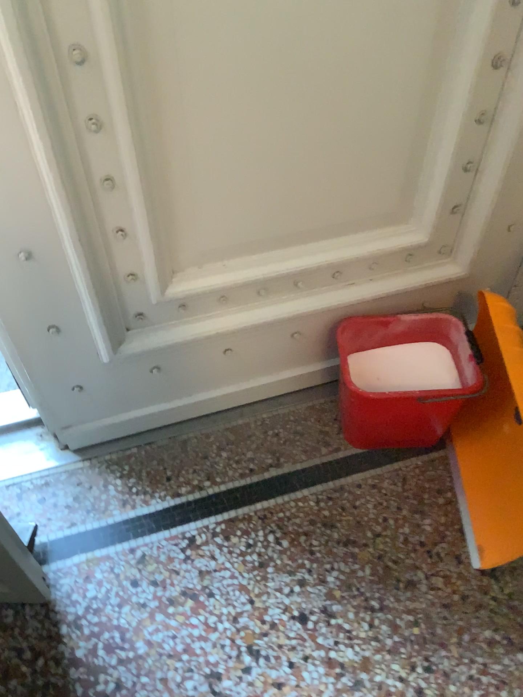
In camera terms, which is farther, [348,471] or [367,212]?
[348,471]

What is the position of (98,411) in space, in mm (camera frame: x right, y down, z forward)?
(-393, 169, 1401)

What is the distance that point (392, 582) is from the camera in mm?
1221

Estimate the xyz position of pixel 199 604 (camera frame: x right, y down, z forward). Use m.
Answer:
(-0.13, 0.54, 1.19)

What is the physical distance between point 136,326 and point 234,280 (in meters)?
0.23

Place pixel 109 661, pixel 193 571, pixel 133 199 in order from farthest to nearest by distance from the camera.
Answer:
pixel 193 571, pixel 109 661, pixel 133 199

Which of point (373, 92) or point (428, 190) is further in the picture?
point (428, 190)

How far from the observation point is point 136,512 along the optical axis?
133 cm

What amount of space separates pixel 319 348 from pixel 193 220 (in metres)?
0.54

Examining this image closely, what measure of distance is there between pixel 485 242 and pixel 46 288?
0.97 m

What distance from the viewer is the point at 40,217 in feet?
3.18

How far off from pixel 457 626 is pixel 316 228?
0.86 m

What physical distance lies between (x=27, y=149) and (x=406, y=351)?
3.12ft

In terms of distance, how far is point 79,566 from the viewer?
1243 millimetres

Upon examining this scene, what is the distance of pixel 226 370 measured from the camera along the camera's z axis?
1.43 metres

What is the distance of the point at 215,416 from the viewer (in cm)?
150

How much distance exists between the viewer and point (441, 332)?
4.61 ft

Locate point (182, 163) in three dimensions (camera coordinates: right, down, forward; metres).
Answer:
(-0.13, -0.31, 1.00)

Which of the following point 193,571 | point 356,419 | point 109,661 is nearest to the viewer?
point 109,661

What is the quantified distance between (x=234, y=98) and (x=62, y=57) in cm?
27

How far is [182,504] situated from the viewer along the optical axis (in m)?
1.34

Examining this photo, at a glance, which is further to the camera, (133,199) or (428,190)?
(428,190)

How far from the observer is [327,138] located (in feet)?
3.43
